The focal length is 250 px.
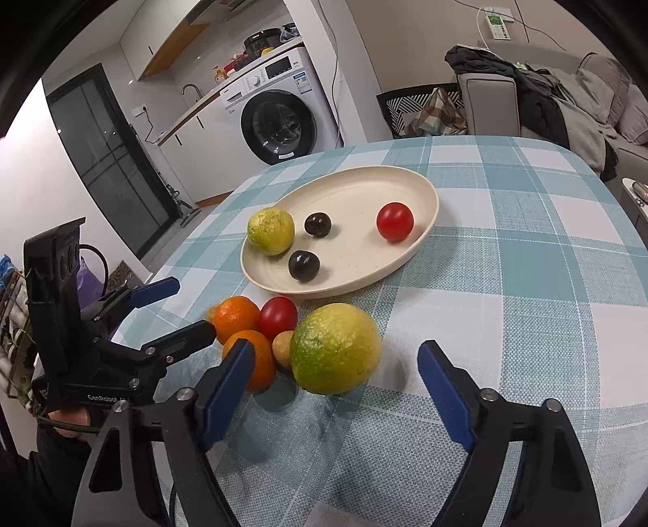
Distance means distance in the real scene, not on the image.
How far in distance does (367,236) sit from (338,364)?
14.1cm

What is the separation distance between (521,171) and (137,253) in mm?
2613

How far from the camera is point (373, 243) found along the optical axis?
21.5cm

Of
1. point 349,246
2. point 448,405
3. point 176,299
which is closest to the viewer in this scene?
point 448,405

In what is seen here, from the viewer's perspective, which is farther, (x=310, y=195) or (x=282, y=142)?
(x=282, y=142)

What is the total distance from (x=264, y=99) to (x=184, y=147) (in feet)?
3.578

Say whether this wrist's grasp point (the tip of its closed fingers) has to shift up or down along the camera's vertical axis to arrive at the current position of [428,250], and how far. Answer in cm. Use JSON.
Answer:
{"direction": "up", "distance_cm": 6.1}

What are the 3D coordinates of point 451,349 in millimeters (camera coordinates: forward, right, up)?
(132, 68, -41)

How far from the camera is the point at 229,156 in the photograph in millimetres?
1526

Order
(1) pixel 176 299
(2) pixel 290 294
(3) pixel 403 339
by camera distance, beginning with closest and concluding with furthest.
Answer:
(3) pixel 403 339 < (2) pixel 290 294 < (1) pixel 176 299

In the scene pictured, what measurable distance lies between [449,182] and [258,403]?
289 millimetres

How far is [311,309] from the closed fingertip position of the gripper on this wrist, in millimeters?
67

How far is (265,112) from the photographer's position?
1.150 meters

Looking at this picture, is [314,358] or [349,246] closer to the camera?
[314,358]

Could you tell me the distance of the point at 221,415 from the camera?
0.070 metres

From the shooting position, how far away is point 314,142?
1.130 m

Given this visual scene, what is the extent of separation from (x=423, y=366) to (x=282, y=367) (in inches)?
3.39

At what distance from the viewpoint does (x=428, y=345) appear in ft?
0.342

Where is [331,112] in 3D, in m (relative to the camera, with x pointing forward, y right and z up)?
(1.039, -0.021, 0.842)

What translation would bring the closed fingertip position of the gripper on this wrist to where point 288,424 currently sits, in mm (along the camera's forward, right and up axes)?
(4, -30, -52)

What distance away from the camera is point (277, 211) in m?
0.229

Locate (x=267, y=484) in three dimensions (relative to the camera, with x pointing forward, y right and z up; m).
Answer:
(0.107, -0.041, -0.122)

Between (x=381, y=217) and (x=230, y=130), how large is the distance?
1.661 m

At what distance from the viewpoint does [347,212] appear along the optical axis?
262 millimetres

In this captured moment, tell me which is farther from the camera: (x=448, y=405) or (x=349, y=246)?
(x=349, y=246)

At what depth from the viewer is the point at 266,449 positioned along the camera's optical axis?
124 mm

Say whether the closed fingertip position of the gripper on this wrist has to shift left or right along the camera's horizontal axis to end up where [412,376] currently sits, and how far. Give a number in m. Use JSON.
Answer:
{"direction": "right", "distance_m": 0.042}
